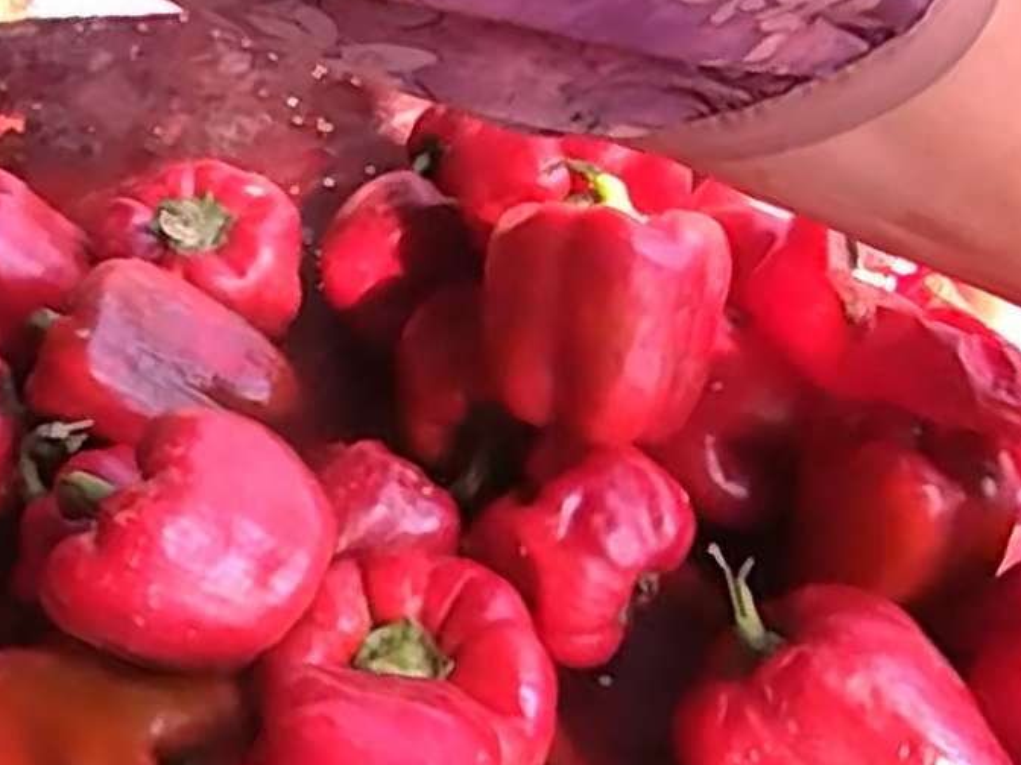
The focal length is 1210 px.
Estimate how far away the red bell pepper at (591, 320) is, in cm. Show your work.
Edge pixels: (598, 167), (600, 446)
Physical size ≈ 9.4 cm
Apparent size = √((600 - 598)² + (446 - 167)²) = 279 px
Depth = focal length × physical size / apparent size = 1210 × 9.4 / 279 = 40.8 cm
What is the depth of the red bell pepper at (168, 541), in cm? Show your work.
Edge pixels: (48, 551), (335, 551)
Physical size ≈ 8.4 cm
Apparent size = 335 - 48 = 287 px
Depth = focal length × physical size / apparent size = 1210 × 8.4 / 287 = 35.4 cm
